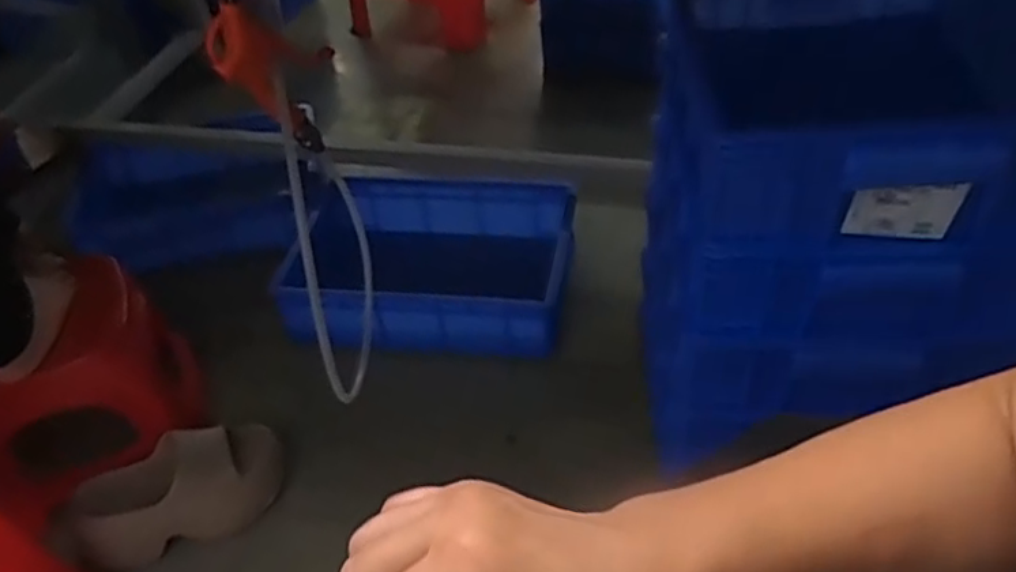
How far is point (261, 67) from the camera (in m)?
0.681
